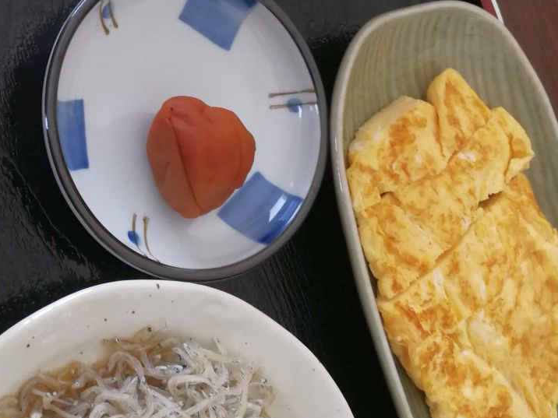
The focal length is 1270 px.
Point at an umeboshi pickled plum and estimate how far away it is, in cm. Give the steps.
Location: (198, 155)
Edges: (192, 97), (206, 213)
Span in pixels = sqrt((206 - 192)**2 + (213 - 97)**2) = 117 px
Physical span ~ 3.4 cm
Depth = focal length * physical span / span in pixels = 1270 * 3.4 / 117 = 36.9 cm
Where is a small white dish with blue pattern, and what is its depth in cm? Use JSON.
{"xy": [158, 66], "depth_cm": 38.9}
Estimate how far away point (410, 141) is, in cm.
40.5
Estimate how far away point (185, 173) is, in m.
0.364
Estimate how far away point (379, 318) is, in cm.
38.2
